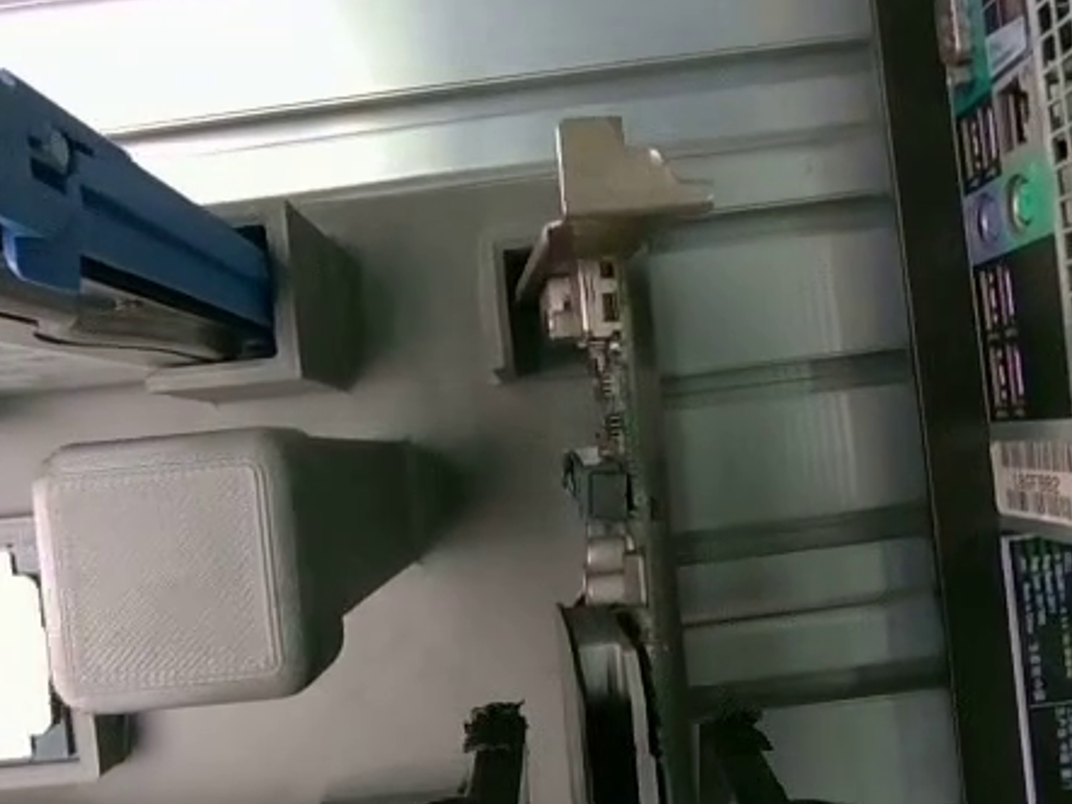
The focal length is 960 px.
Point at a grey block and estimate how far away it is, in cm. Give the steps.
Position in the image: (192, 575)
Opposite edges: (236, 429), (261, 699)
Apparent size = √((261 - 236)² + (699 - 429)²) = 271 px
True size ≈ 2.9 cm
Depth = focal length · true size / apparent size = 960 · 2.9 / 271 = 10.3 cm
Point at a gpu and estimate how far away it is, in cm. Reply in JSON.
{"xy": [608, 524], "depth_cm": 17.0}
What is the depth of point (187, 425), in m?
0.239
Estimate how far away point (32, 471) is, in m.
0.241
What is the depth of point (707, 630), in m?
0.245
